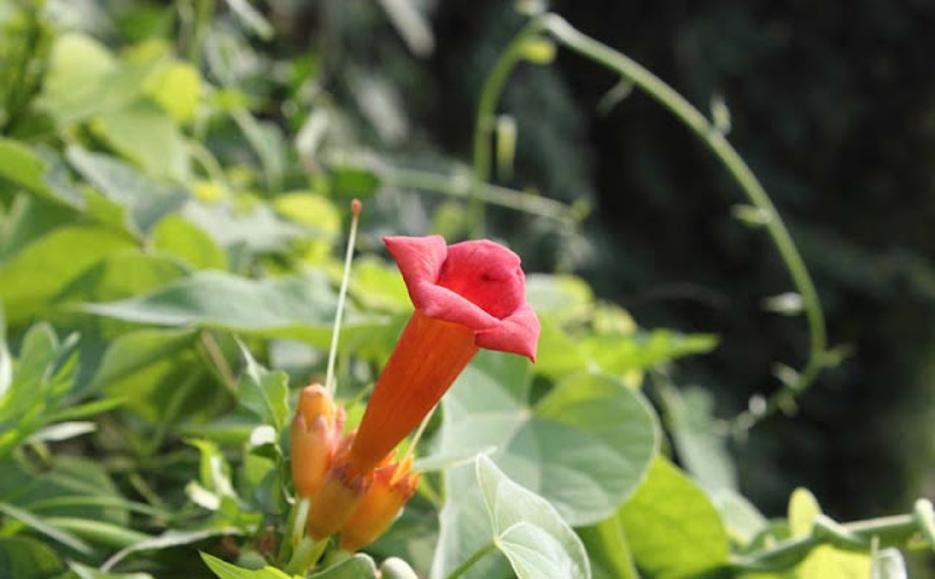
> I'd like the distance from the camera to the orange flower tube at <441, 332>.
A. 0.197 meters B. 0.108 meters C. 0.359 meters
C
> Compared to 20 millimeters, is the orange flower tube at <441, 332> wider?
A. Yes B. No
A
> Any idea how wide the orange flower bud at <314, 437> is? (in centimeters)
1.1 centimeters.
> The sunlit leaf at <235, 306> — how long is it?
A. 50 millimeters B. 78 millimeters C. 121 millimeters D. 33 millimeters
B
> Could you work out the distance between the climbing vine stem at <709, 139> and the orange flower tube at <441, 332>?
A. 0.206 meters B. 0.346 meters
A
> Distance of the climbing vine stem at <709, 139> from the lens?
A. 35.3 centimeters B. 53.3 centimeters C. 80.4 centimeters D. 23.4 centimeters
B
